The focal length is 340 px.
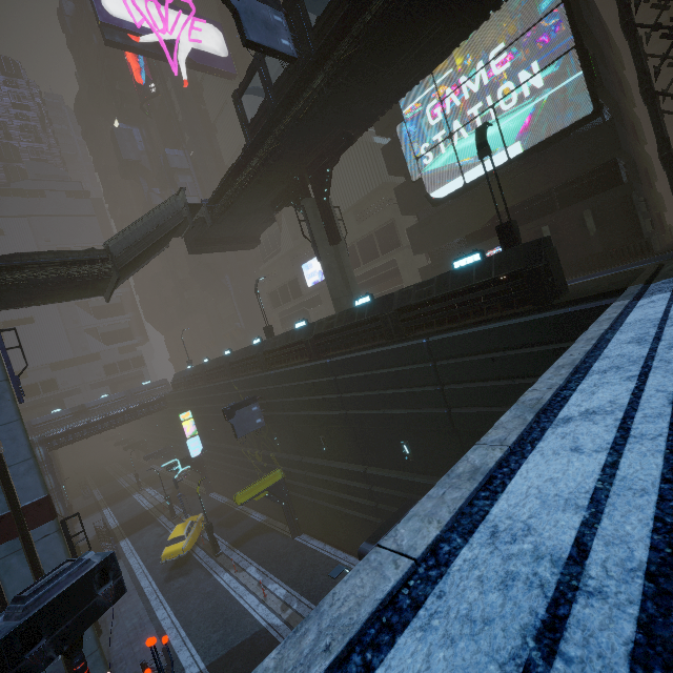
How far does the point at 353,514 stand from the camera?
1900 cm

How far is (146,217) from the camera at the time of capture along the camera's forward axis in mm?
21219

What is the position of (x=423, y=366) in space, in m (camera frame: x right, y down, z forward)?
(3.37, 1.16, 13.08)

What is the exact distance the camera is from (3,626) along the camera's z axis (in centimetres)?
751

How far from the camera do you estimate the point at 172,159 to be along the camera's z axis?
52.5 m

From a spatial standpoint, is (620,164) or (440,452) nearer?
(440,452)

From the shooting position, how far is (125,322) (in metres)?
77.0

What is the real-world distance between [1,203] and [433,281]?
9158cm

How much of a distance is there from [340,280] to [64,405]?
2912 inches

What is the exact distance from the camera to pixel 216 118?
46469 mm

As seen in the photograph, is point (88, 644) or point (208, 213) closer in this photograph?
point (88, 644)

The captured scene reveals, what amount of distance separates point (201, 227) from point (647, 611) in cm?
2718

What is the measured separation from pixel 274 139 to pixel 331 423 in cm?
1514

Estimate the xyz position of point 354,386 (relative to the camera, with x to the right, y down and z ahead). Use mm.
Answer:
(888, 2410, 16234)

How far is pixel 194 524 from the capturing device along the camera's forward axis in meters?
27.4

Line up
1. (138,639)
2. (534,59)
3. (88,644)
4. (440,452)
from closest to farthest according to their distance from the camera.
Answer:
(440,452) < (88,644) < (534,59) < (138,639)

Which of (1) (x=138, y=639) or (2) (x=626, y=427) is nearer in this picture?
(2) (x=626, y=427)

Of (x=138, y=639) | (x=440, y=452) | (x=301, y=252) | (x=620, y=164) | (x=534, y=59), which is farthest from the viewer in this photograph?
(x=301, y=252)

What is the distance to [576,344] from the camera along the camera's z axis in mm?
4660

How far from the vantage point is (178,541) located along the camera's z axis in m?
25.4

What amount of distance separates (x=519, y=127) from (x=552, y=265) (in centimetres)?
1161

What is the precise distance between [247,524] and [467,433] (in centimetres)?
2322

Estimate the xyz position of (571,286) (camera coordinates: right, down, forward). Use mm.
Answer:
(9167, -1948, 13125)
